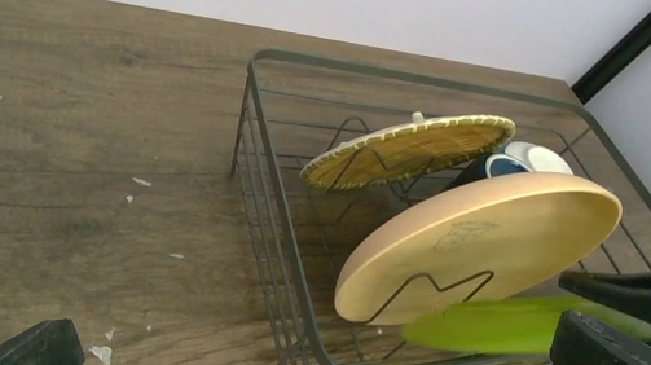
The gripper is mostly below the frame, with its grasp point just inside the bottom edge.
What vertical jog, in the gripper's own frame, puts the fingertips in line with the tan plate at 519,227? down by 12.2 centimetres
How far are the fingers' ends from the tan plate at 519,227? 30.6 centimetres
